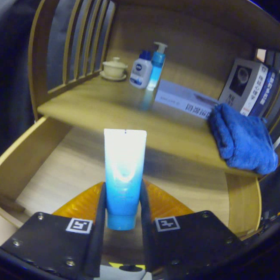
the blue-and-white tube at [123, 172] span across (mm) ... 33
